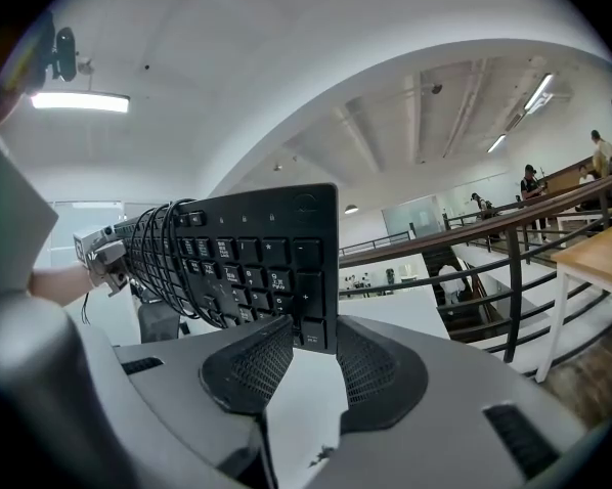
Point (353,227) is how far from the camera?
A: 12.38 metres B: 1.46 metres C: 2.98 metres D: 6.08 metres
D: 6.08 metres
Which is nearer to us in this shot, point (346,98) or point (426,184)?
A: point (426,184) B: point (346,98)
B: point (346,98)
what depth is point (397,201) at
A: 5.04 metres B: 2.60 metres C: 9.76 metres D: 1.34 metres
A: 5.04 metres
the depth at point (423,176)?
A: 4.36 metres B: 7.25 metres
A: 4.36 metres
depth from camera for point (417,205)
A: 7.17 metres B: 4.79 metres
B: 4.79 metres
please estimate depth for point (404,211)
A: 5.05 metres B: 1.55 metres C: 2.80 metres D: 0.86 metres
A: 5.05 metres
